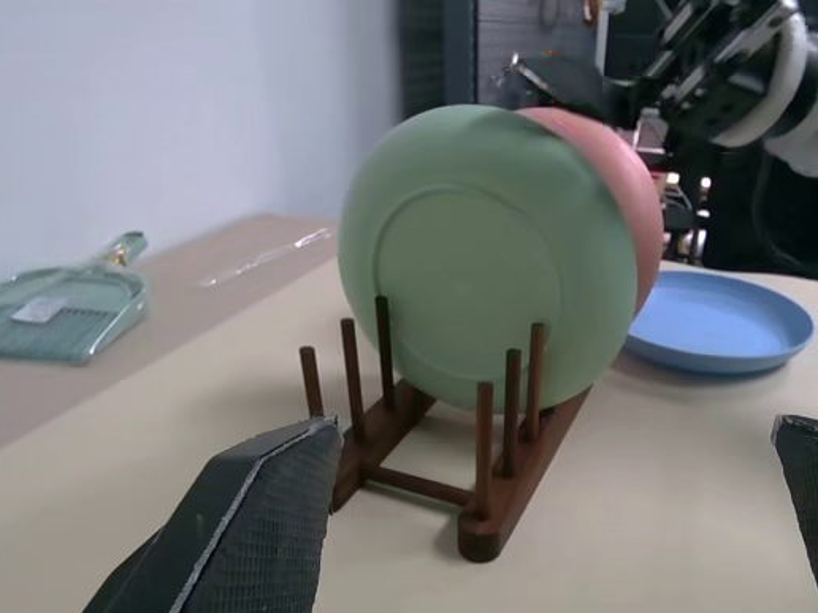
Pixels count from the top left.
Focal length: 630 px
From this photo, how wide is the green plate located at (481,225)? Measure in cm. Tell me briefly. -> About 17.1 cm across.
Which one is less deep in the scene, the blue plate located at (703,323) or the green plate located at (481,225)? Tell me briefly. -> The green plate is the nearer one.
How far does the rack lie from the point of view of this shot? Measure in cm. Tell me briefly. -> Close to 31.8 cm.
